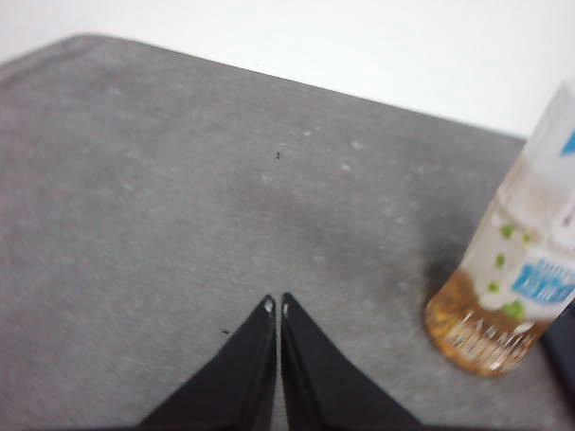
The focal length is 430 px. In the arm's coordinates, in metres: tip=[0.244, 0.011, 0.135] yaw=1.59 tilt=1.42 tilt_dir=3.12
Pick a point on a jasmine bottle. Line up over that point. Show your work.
Jasmine bottle: pixel (513, 271)
Where the gripper would land: below the picture
Error right in the picture ~ 0.139 m
Error up in the picture ~ 0.094 m
Picture right, in the arm's axes = (cos(yaw), sin(yaw)) = (cos(1.59), sin(1.59)) = (-0.019, 1.000)
Picture up, in the arm's axes = (-sin(yaw), cos(yaw)) = (-1.000, -0.019)
Move = error right * picture right + error up * picture up = 0.139 * (-0.019, 1.000) + 0.094 * (-1.000, -0.019) = (-0.097, 0.137) m
Target = tip + move = (0.244, 0.011) + (-0.097, 0.137) = (0.147, 0.148) m
Distance to move = sqrt((-0.097)**2 + 0.137**2) = 0.168 m
Lined up before the move (within 0.02 m)? 0.168 >= 0.02, so no
